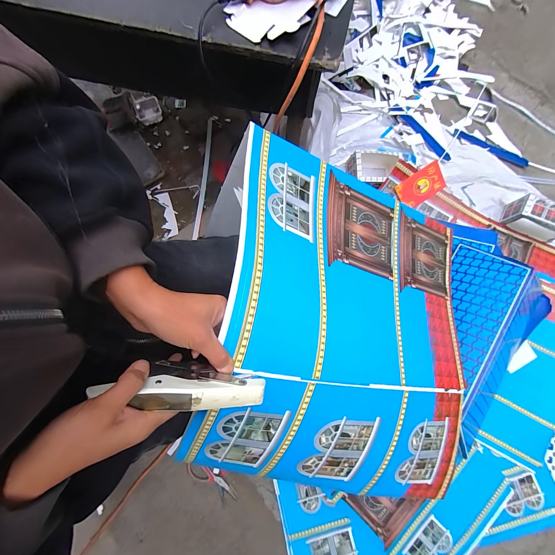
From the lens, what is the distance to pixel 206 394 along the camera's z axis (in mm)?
266

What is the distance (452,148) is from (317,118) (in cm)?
58.0

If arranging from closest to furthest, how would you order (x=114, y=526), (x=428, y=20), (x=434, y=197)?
(x=114, y=526) < (x=434, y=197) < (x=428, y=20)

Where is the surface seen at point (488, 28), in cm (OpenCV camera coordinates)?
(86.0, -101.6, 107.0)

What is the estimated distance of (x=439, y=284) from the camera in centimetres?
56.5

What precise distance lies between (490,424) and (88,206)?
992 mm

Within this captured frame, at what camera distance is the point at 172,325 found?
9.94 inches

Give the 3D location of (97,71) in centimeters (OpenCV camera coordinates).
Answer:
(-35.2, -40.2, 51.3)

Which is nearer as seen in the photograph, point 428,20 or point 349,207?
point 349,207

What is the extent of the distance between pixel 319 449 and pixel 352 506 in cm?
47.5

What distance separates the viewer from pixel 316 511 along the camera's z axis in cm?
66.7

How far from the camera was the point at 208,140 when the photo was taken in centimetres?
97.5

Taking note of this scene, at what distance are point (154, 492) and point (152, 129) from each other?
1.118 meters

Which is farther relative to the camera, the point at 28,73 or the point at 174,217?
the point at 174,217

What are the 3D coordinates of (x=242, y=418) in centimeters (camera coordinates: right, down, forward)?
(-4.3, 17.5, 32.6)

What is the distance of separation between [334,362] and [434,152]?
888 millimetres

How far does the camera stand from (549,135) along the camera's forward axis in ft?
3.148

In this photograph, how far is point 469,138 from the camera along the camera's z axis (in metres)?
0.927

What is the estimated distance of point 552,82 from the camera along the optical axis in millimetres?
1001

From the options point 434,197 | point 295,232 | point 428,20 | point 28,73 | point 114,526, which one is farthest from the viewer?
point 428,20

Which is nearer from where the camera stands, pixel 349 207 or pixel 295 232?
pixel 295 232

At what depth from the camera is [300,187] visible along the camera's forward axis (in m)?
0.415

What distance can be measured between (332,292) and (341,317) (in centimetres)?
4.0
